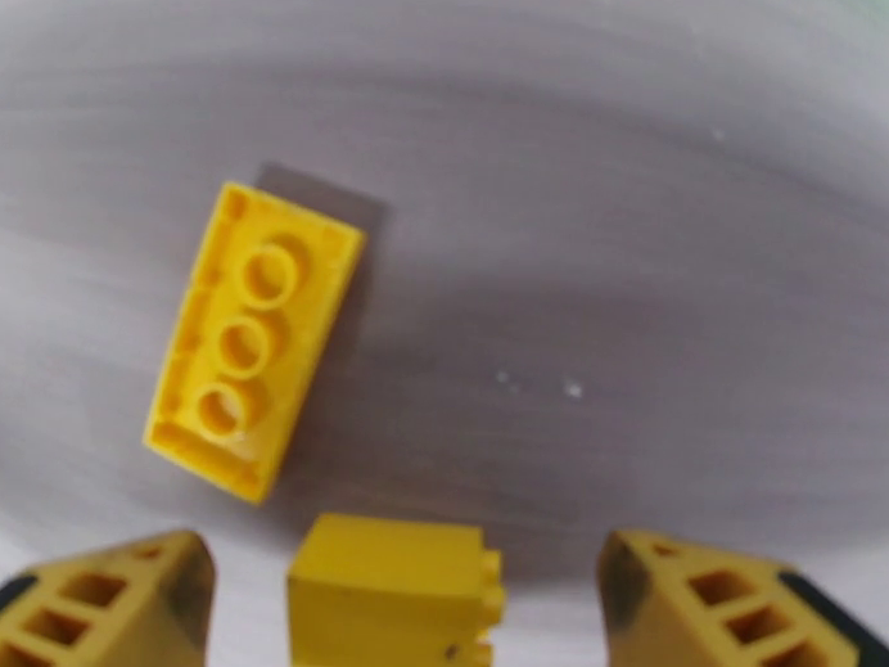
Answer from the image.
**Question:** What left-right shift would put the TCP in line with the yellow brick, in centimetres? Tell me briefly.
**Answer:** Should be 0.4 centimeters left.

**Question:** Camera-to-yellow brick range, in centimetres? Tell me briefly.
**Answer:** It's 8.6 centimeters away.

**Question:** how far is the yellow brick off the gripper line vertically in the hand cam
[centimetres] Tell me briefly.
**Answer:** 0.5 centimeters down.

